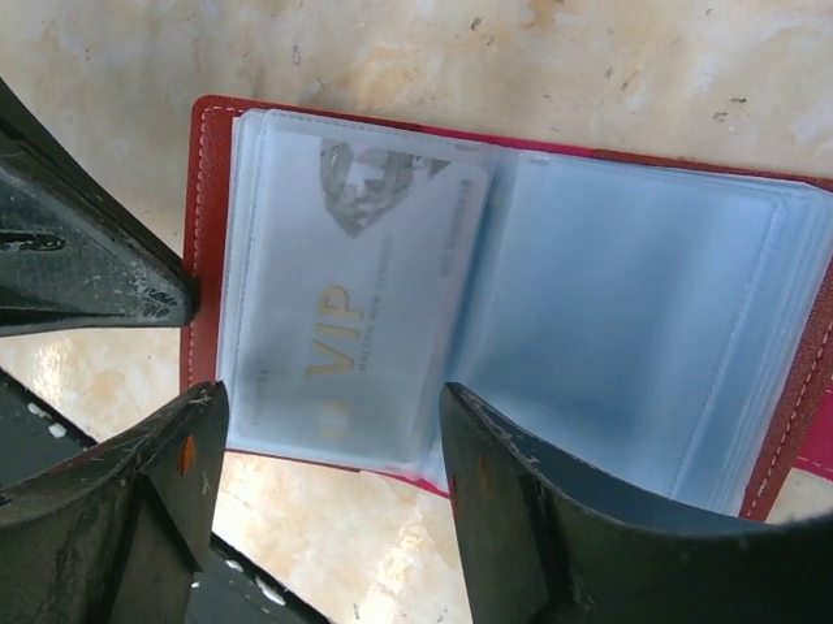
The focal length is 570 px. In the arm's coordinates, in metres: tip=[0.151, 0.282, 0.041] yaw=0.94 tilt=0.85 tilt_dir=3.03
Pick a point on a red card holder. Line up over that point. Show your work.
Red card holder: pixel (207, 195)
Spot straight below the gripper: (335, 390)
Error right in the image ≈ -0.030 m
Error up in the image ≈ 0.051 m
Image right, in the arm's axes = (cos(yaw), sin(yaw)) = (cos(0.94), sin(0.94)) = (0.590, 0.808)
Image up, in the arm's axes = (-sin(yaw), cos(yaw)) = (-0.808, 0.590)
Move = error right × image right + error up × image up = -0.030 × (0.590, 0.808) + 0.051 × (-0.808, 0.590) = (-0.059, 0.006) m
Goal = tip + move = (0.151, 0.282) + (-0.059, 0.006) = (0.092, 0.288) m
Distance to move = √((-0.059)² + 0.006²) = 0.059 m
Lined up already (within 0.02 m)? 0.059 ≥ 0.02, so no
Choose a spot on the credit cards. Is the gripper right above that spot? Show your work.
Credit cards: pixel (352, 299)
Spot straight below the gripper: (335, 390)
Error right in the image ≈ 0.005 m
Error up in the image ≈ 0.025 m
Image right, in the arm's axes = (cos(yaw), sin(yaw)) = (cos(0.94), sin(0.94)) = (0.590, 0.808)
Image up, in the arm's axes = (-sin(yaw), cos(yaw)) = (-0.808, 0.590)
Move = error right × image right + error up × image up = 0.005 × (0.590, 0.808) + 0.025 × (-0.808, 0.590) = (-0.017, 0.019) m
Goal = tip + move = (0.151, 0.282) + (-0.017, 0.019) = (0.134, 0.301) m
Distance to move = √((-0.017)² + 0.019²) = 0.025 m
Lined up (within 0.02 m)? 0.025 ≥ 0.02, so no
